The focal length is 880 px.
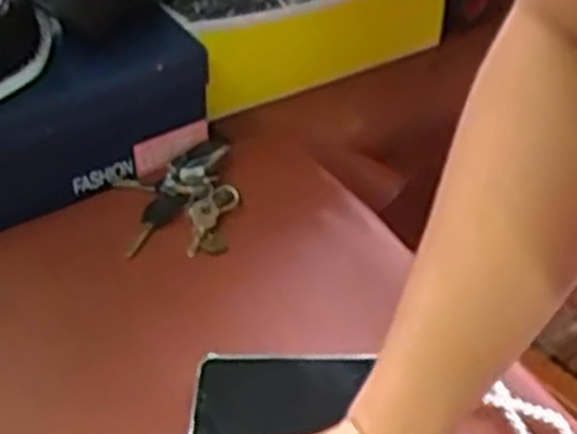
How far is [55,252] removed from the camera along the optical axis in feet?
2.312

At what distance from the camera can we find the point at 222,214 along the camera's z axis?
0.725 metres

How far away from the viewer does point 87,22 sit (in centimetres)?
74.2

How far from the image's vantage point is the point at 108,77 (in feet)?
2.332

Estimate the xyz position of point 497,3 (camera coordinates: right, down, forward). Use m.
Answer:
(0.225, -0.231, 1.019)

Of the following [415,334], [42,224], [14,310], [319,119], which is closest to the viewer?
[415,334]

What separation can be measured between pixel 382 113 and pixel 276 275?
271 millimetres

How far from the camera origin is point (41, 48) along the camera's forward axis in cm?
69.0

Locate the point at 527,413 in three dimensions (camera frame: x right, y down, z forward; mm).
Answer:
(152, 127, 582)

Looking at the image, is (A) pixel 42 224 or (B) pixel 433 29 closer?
(A) pixel 42 224

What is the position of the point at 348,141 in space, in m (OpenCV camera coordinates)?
(0.057, -0.073, 0.882)

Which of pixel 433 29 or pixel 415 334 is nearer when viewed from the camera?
pixel 415 334

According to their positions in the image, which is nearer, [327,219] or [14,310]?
[14,310]

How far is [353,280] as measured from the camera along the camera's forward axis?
2.255 feet

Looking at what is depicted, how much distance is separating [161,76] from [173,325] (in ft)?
0.692

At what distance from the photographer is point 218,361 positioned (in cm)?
61.3

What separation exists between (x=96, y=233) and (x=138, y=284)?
0.208ft

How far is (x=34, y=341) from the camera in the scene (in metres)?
0.655

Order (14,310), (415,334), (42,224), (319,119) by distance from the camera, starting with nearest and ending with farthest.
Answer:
1. (415,334)
2. (14,310)
3. (42,224)
4. (319,119)

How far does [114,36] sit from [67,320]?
0.798 ft

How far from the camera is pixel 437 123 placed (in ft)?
2.946

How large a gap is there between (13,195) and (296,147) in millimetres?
259

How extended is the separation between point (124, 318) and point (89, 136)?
0.521 feet
